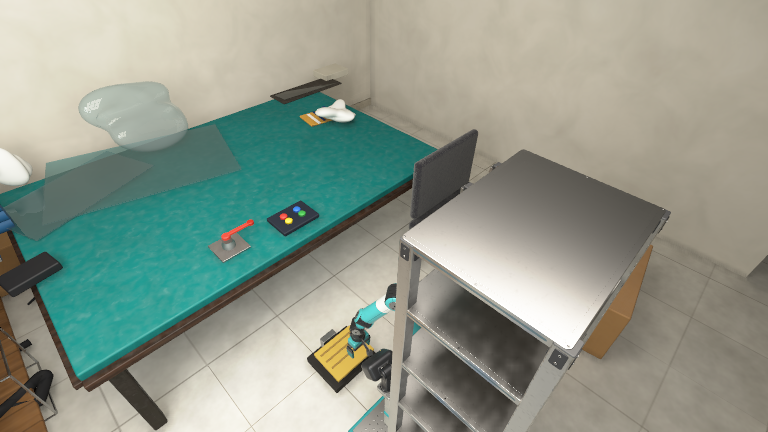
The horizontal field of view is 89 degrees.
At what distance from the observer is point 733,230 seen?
288.0cm

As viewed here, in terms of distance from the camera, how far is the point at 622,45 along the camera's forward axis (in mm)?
2837

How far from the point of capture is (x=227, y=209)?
229.0cm

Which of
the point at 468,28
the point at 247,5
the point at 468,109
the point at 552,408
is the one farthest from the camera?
the point at 468,109

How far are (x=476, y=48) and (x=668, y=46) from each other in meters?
1.527

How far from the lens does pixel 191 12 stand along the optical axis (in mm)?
3110

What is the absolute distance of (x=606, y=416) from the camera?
2.180 metres

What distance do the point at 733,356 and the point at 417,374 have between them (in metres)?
2.541

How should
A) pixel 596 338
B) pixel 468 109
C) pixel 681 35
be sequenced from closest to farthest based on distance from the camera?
pixel 596 338
pixel 681 35
pixel 468 109

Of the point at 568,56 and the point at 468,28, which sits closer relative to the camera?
the point at 568,56

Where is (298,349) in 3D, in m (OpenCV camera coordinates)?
(-0.536, 0.837, 2.452)

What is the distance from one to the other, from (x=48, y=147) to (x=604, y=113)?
424.1 cm

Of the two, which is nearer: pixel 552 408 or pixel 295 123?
pixel 552 408

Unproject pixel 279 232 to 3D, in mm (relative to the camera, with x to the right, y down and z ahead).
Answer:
(-575, 91, 2151)

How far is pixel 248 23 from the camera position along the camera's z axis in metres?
3.475

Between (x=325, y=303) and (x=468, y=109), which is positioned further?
(x=468, y=109)

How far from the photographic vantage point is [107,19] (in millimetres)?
2754

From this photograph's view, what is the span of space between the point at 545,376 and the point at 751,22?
2.871 m

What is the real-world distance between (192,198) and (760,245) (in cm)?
389.4

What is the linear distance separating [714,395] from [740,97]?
1.859 meters

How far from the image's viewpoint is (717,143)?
106.65 inches

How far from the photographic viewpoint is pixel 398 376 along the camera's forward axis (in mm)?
1207

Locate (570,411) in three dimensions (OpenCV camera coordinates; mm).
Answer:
(1047, 1098, 2197)
